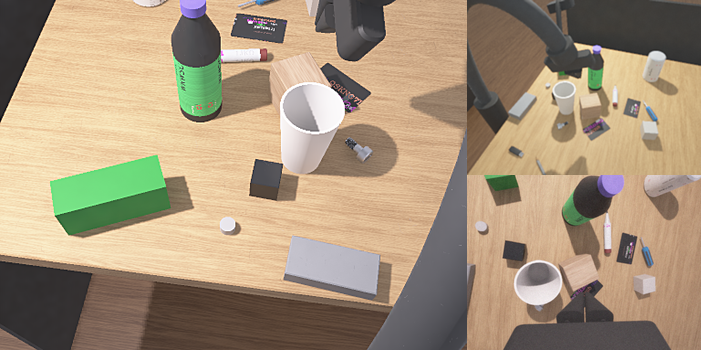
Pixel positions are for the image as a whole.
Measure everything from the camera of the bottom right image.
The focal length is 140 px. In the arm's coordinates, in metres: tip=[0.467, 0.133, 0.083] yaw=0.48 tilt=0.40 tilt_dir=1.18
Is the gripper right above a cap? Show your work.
Cap: pixel (481, 226)
Where the gripper would land: (566, 277)
Gap right in the image ≈ -0.159 m
Gap up in the image ≈ 0.109 m
Image right, in the arm's axes = (cos(yaw), sin(yaw)) = (cos(0.48), sin(0.48)) = (0.887, 0.462)
Image up, in the arm's axes = (-sin(yaw), cos(yaw)) = (-0.462, 0.887)
Move = gap right · image right + gap up · image up = -0.159 · (0.887, 0.462) + 0.109 · (-0.462, 0.887) = (-0.191, 0.023) m
Target = tip + move = (0.467, 0.133) + (-0.191, 0.023) = (0.276, 0.156) m
Length of the move = √((-0.191)² + 0.023²) = 0.192 m
Lined up (within 0.02 m)? 0.192 ≥ 0.02, so no
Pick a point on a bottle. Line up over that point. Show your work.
Bottle: pixel (591, 198)
Where the gripper would land: (566, 277)
Gap right in the image ≈ 0.022 m
Gap up in the image ≈ 0.133 m
Image right, in the arm's axes = (cos(yaw), sin(yaw)) = (cos(0.48), sin(0.48)) = (0.887, 0.462)
Image up, in the arm's axes = (-sin(yaw), cos(yaw)) = (-0.462, 0.887)
Move = gap right · image right + gap up · image up = 0.022 · (0.887, 0.462) + 0.133 · (-0.462, 0.887) = (-0.042, 0.128) m
Target = tip + move = (0.467, 0.133) + (-0.042, 0.128) = (0.425, 0.261) m
Length of the move = √((-0.042)² + 0.128²) = 0.135 m
Lined up already (within 0.02 m)? 0.135 ≥ 0.02, so no
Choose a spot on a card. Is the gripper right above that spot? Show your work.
Card: pixel (589, 288)
Where the gripper would land: (566, 277)
Gap right in the image ≈ 0.075 m
Gap up in the image ≈ -0.056 m
Image right, in the arm's axes = (cos(yaw), sin(yaw)) = (cos(0.48), sin(0.48)) = (0.887, 0.462)
Image up, in the arm's axes = (-sin(yaw), cos(yaw)) = (-0.462, 0.887)
Move = gap right · image right + gap up · image up = 0.075 · (0.887, 0.462) + (-0.056) · (-0.462, 0.887) = (0.092, -0.015) m
Target = tip + move = (0.467, 0.133) + (0.092, -0.015) = (0.559, 0.118) m
Length of the move = √(0.092² + (-0.015)²) = 0.093 m
Lined up (within 0.02 m)? 0.093 ≥ 0.02, so no
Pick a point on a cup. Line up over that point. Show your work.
Cup: pixel (538, 282)
Where the gripper would land: (566, 277)
Gap right in the image ≈ -0.059 m
Gap up in the image ≈ -0.019 m
Image right, in the arm's axes = (cos(yaw), sin(yaw)) = (cos(0.48), sin(0.48)) = (0.887, 0.462)
Image up, in the arm's axes = (-sin(yaw), cos(yaw)) = (-0.462, 0.887)
Move = gap right · image right + gap up · image up = -0.059 · (0.887, 0.462) + (-0.019) · (-0.462, 0.887) = (-0.044, -0.044) m
Target = tip + move = (0.467, 0.133) + (-0.044, -0.044) = (0.423, 0.089) m
Length of the move = √((-0.044)² + (-0.044)²) = 0.062 m
Lined up already (within 0.02 m)? 0.062 ≥ 0.02, so no
